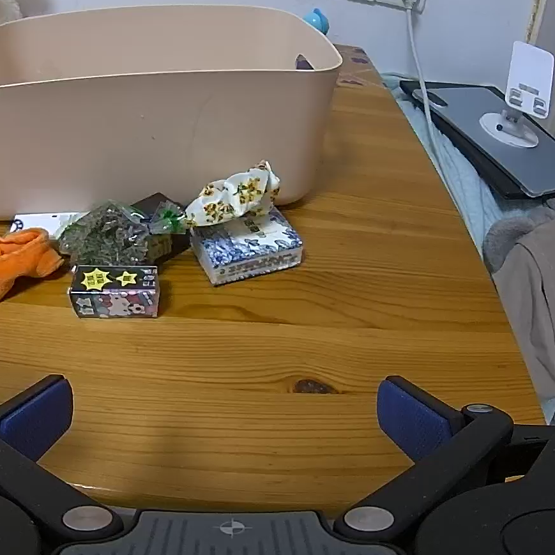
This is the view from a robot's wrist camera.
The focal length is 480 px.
[request] Would moving the orange cloth toy at pixel 8,262 a bit to the right, as the camera sees it, bring it sideways closer to the floral scrunchie at pixel 235,195?
[reply] Yes.
[request] Suppose the blue-white tissue pack at pixel 248,250 and the orange cloth toy at pixel 8,262 swapped positions. From the camera's view, which side of the orange cloth toy at pixel 8,262 would the blue-white tissue pack at pixel 248,250 sit on, right or left?
[reply] Left.
[request] If the beige plastic bin at pixel 133,109 is the target, which direction of camera turn would worsen the aim, right or left?
[reply] Right.
[request] Gust hitting the phone stand at pixel 522,128 on its outward-facing side: would it move right or left in the photo?
[reply] Left.
